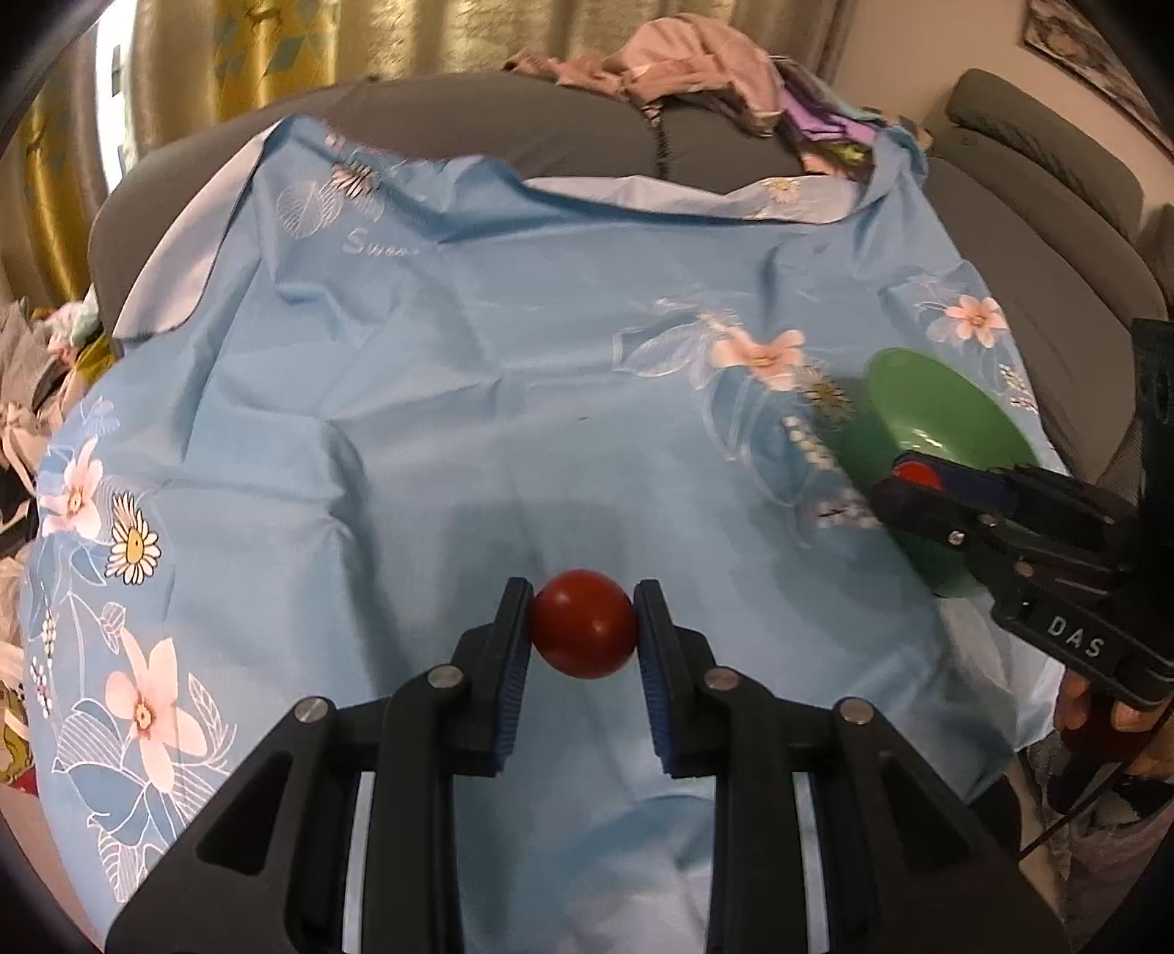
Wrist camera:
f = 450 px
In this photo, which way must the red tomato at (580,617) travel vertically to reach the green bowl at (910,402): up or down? Up.
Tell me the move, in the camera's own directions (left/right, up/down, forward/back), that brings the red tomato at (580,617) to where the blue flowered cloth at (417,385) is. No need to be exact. Left: 10 centimetres / up: 9 centimetres / forward: 14 centimetres.
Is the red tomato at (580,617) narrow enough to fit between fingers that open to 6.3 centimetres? Yes.
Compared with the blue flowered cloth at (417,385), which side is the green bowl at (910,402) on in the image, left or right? Right.
